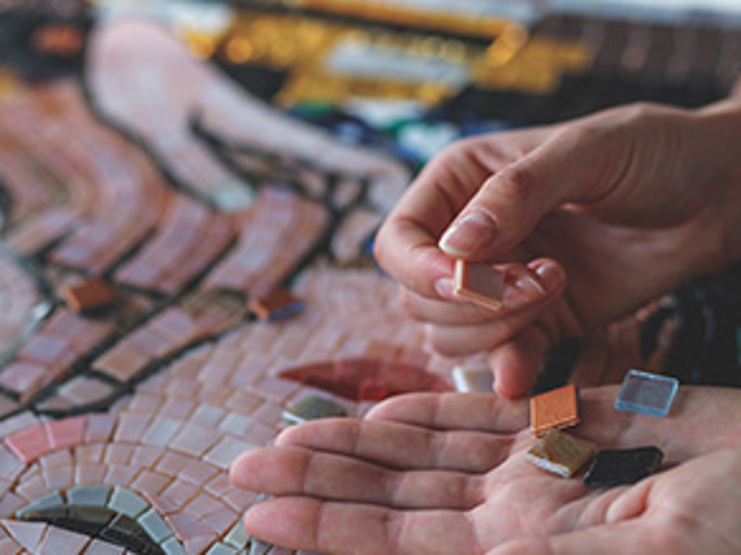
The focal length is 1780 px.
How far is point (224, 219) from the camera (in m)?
0.62
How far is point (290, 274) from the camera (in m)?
0.59
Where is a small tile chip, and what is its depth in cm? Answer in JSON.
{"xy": [622, 465], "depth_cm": 47.4}
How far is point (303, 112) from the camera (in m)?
0.68
